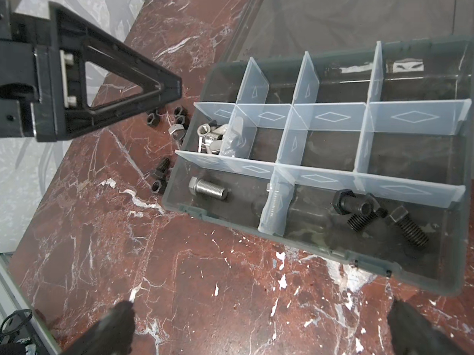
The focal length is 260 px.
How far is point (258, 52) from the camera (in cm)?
40.1
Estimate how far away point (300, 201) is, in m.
0.284
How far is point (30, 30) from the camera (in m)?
0.146
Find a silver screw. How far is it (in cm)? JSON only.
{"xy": [198, 186], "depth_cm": 33.7}
